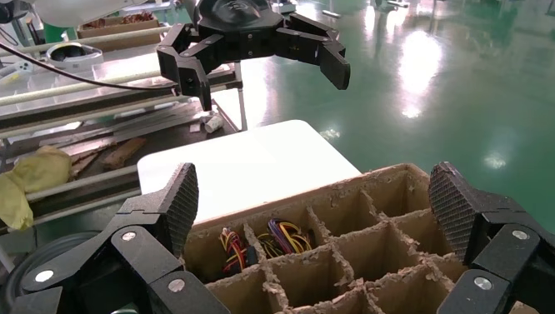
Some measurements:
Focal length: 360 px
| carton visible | Yes |
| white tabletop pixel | (240, 163) |
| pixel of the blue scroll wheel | Not found |
